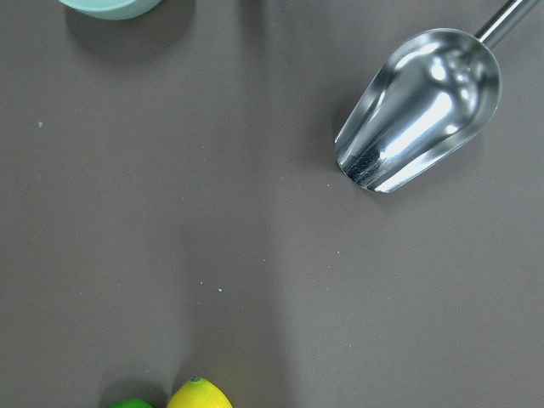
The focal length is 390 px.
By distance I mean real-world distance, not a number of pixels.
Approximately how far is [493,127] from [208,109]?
264 mm

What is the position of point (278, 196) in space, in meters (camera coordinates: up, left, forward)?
(0.006, -0.005, 0.373)

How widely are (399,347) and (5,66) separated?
18.82 inches

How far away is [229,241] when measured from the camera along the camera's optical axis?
1.234 feet

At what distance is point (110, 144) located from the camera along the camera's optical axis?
389 mm

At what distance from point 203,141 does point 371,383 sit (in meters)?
0.276

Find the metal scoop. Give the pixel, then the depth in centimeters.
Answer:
[416,111], 34.0 centimeters

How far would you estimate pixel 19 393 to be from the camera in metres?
0.392

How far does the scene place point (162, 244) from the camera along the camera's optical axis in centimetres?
38.2

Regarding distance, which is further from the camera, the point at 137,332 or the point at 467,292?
the point at 137,332

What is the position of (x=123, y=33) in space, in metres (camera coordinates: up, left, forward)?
(0.169, 0.149, 0.391)

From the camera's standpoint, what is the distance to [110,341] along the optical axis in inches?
15.15

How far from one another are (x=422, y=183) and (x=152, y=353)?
0.303m

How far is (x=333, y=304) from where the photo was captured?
36.5cm

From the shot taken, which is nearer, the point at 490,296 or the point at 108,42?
the point at 490,296

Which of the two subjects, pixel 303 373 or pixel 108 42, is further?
pixel 108 42

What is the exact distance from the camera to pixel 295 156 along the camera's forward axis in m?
0.372

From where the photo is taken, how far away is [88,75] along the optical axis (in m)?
0.394
